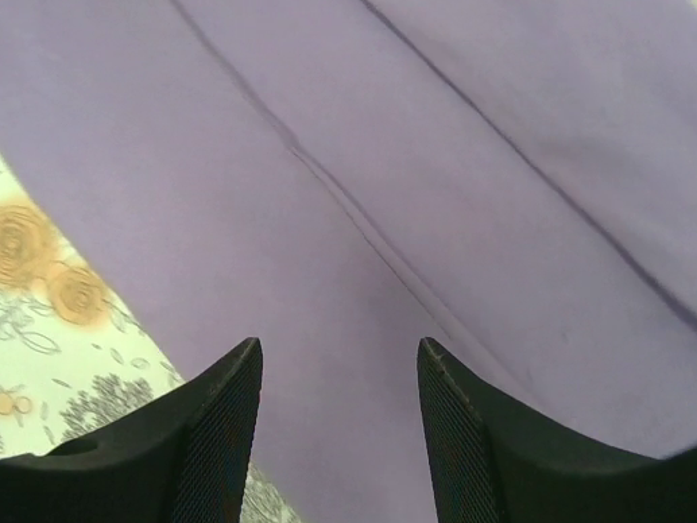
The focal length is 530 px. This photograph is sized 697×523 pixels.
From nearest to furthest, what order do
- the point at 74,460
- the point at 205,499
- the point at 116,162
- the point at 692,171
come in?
the point at 74,460 → the point at 205,499 → the point at 692,171 → the point at 116,162

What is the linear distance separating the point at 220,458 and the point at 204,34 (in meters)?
0.206

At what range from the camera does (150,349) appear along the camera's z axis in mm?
247

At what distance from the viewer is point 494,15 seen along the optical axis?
23.1cm

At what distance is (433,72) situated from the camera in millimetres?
234

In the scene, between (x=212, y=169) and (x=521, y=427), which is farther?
(x=212, y=169)

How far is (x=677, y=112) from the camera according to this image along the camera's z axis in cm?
22.4

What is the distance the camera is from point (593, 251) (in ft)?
0.740

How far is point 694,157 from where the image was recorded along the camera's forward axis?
22.3 centimetres

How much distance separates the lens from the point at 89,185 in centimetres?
24.6

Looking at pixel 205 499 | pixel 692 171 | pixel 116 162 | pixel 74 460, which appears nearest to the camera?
pixel 74 460

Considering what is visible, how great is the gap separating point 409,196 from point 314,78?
6.7 centimetres

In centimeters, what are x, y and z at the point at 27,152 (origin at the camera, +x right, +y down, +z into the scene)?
(-15.4, -5.2, 25.1)

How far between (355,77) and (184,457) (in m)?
0.195

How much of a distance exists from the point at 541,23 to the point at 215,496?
0.225 metres

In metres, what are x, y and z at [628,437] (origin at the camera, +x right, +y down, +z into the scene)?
(0.119, 0.075, 0.222)

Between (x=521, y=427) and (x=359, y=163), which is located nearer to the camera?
(x=521, y=427)

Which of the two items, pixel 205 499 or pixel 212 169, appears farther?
pixel 212 169

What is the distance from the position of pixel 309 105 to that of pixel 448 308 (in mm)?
109

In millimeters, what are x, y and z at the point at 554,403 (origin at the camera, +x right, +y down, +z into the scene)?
(89, 61, 226)

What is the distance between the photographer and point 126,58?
0.246 metres

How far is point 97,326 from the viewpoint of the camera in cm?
25.0

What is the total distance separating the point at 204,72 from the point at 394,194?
10.3cm
